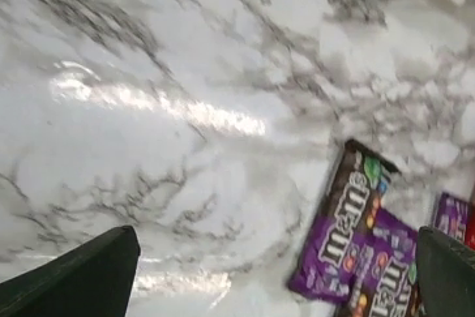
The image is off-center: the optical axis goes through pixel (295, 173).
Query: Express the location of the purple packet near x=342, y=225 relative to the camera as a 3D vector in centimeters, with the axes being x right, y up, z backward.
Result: (3.6, -3.9, -38.9)
